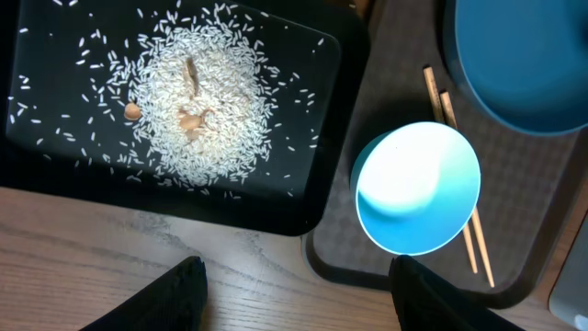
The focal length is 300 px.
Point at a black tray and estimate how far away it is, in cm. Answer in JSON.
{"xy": [268, 211], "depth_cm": 28.3}
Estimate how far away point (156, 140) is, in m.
0.254
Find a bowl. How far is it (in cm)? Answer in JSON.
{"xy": [415, 173], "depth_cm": 30.2}
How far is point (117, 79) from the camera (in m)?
0.240
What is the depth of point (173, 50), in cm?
24.3
